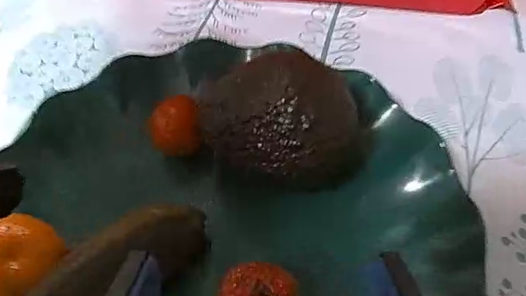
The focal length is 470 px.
In a top-to-bottom list of what's in the photo, would the small red tomato seen at (175, 126) be placed after the tangerine seen at (13, 260)? Answer: no
Always grabbing the rightmost remaining item in view, which of the avocado or the small red tomato seen at (175, 126) gets picked second? Answer: the small red tomato
If the avocado's image x-coordinate (increasing rightward) were mistakenly reported using the small red tomato seen at (175, 126)'s, would the value be too large or too small? Answer: too small
